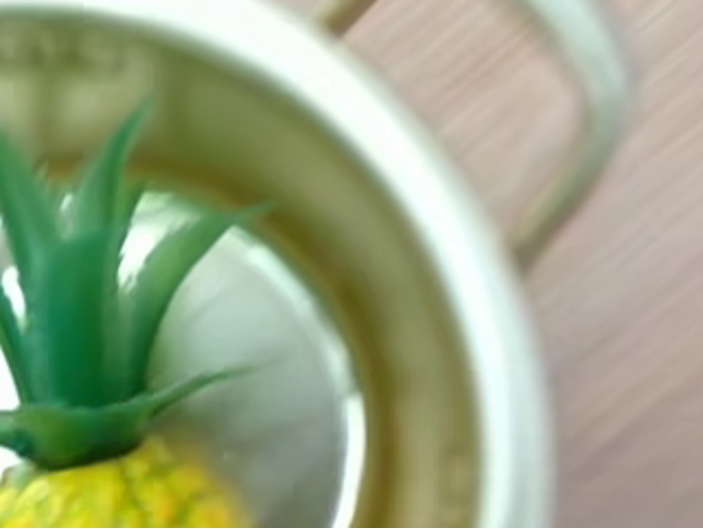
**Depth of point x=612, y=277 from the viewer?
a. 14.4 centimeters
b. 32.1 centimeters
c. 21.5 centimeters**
c

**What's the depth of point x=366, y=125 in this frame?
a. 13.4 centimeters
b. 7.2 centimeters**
a

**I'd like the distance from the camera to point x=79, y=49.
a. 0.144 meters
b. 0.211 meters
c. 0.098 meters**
a

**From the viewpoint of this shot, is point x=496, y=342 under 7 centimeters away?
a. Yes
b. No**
b

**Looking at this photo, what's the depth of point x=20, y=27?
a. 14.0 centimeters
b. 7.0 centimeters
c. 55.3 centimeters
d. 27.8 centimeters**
a

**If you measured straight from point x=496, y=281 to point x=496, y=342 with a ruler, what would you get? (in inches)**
0.4 inches

